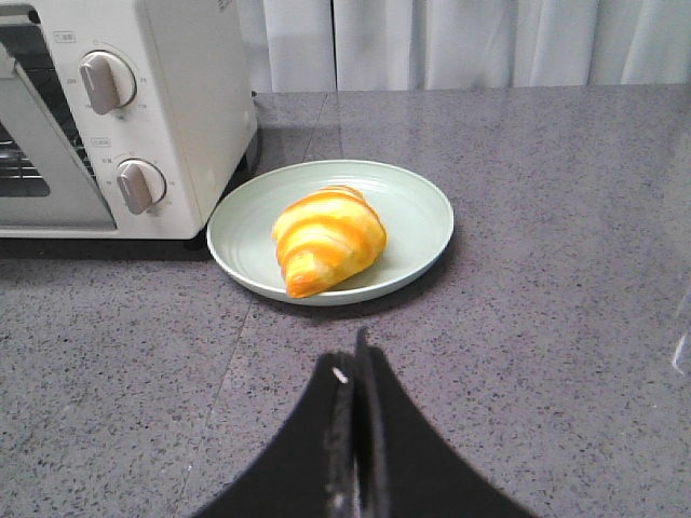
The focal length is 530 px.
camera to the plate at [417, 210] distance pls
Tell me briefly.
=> The estimated depth of the plate at [417, 210] from the camera is 45cm.
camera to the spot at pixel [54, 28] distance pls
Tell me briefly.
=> The estimated depth of the spot at pixel [54, 28] from the camera is 32cm.
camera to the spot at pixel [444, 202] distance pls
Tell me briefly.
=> The estimated depth of the spot at pixel [444, 202] from the camera is 43cm.
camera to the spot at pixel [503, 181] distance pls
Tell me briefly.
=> The estimated depth of the spot at pixel [503, 181] from the camera is 51cm.
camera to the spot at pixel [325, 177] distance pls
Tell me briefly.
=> The estimated depth of the spot at pixel [325, 177] from the camera is 50cm.
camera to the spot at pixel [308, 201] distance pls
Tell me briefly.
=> The estimated depth of the spot at pixel [308, 201] from the camera is 38cm.
